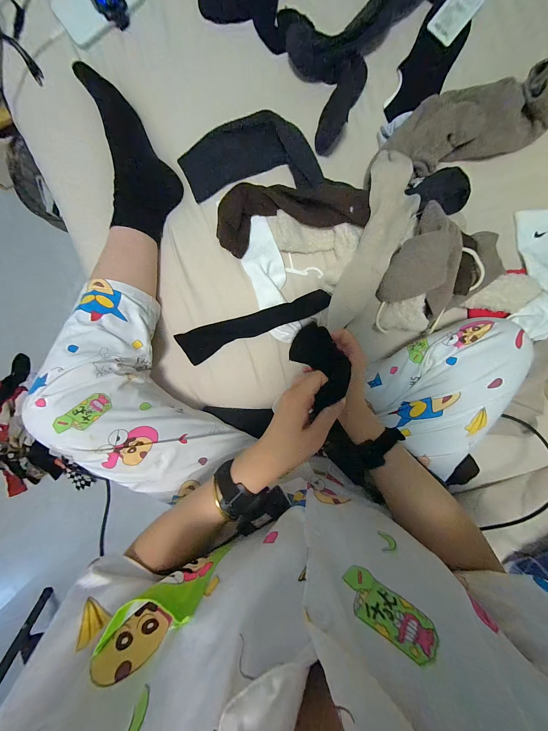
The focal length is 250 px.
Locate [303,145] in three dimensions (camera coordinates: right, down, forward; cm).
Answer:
(5.0, -37.1, 41.7)

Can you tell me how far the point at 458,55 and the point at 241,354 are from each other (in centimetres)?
65.3

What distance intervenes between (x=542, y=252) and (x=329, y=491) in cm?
58.3

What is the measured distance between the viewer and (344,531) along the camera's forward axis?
0.255 m

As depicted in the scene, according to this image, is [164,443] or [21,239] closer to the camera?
[164,443]

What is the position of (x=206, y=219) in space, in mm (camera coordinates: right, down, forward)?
(-130, -283, 479)

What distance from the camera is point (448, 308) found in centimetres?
44.9

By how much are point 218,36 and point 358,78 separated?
25.5 cm

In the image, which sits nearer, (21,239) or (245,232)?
(245,232)

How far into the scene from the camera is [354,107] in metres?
0.445

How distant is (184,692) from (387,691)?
124 mm

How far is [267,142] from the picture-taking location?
42.8cm

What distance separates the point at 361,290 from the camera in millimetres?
412

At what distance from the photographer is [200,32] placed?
16.90 inches

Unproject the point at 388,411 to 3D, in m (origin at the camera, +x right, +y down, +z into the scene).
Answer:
(0.206, 0.083, 0.443)

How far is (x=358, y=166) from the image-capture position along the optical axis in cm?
45.6

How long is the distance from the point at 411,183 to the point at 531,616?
0.589 m

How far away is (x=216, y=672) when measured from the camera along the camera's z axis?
0.523 feet

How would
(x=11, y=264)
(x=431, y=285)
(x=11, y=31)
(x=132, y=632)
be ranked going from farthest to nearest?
(x=11, y=264) > (x=11, y=31) > (x=431, y=285) > (x=132, y=632)

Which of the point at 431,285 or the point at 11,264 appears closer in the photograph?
the point at 431,285

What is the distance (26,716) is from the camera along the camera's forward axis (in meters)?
0.170

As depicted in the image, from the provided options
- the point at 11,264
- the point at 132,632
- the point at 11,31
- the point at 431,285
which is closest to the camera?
the point at 132,632

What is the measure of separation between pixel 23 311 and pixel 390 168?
1.728 meters
